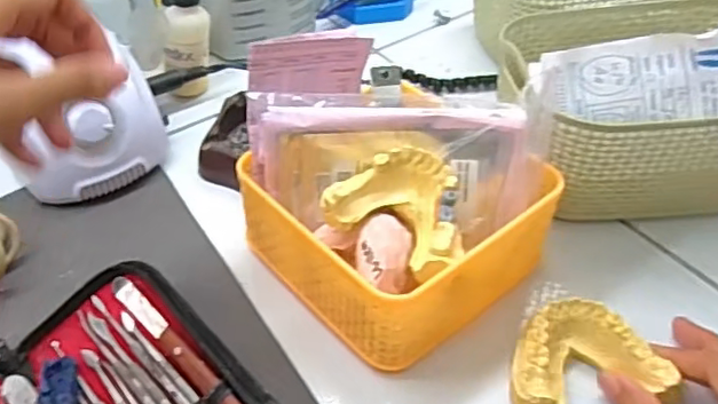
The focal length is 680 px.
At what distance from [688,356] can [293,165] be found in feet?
0.670

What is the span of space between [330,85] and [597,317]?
185 mm

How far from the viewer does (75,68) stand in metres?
0.240

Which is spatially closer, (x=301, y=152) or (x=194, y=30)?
(x=301, y=152)

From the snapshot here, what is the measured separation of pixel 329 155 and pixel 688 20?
0.258 metres

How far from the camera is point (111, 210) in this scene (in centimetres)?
43.8

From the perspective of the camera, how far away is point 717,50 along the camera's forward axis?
0.389 metres

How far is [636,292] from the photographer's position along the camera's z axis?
0.414m

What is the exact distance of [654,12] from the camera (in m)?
0.477

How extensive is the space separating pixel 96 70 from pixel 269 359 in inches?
7.23

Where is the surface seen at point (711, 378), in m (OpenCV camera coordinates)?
(0.144, 0.072, 0.332)

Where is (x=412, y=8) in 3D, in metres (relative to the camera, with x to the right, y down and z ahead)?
(0.044, -0.175, 0.613)

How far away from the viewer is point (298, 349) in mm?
373

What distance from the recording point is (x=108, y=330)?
34.6 cm

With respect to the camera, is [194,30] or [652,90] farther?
[194,30]

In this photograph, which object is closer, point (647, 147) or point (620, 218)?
point (647, 147)

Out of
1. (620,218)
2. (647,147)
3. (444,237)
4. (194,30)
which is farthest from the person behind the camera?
(194,30)

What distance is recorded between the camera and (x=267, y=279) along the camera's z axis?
0.401 m

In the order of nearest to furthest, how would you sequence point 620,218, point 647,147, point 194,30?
point 647,147 < point 620,218 < point 194,30

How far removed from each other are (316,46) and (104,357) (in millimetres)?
206

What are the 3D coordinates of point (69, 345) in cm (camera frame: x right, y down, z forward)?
(-15.6, 7.7, 34.7)

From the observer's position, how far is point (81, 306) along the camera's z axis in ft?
1.167

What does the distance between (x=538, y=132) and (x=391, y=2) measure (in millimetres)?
275
